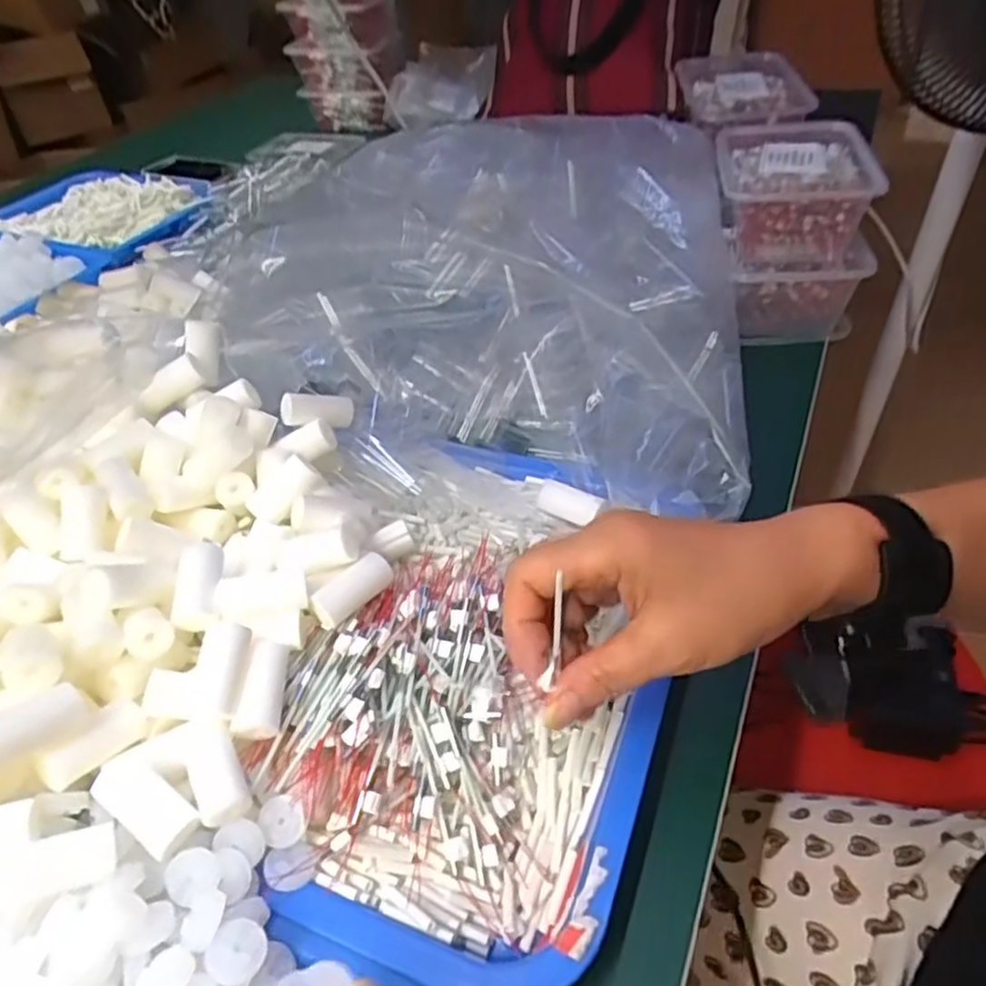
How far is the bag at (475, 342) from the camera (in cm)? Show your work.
Edge pixels: (211, 307), (735, 307)
Actual size: about 41.3 cm
Apparent size = 735 - 211 = 524 px
Focal length: about 710 px
Depth = focal length * actual size / apparent size = 710 * 41.3 / 524 = 56.0 cm
